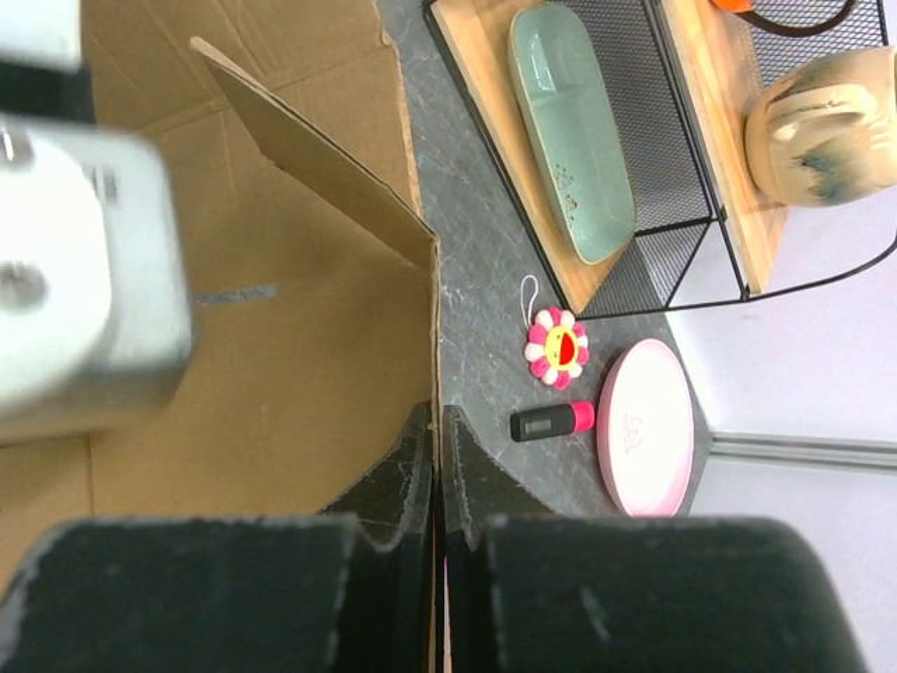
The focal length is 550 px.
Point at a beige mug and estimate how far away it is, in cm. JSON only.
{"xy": [820, 147], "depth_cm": 35.0}
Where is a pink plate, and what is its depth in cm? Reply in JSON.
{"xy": [646, 424], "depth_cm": 60.8}
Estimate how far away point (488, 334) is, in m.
0.44
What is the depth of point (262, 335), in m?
0.18
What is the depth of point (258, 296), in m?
0.18
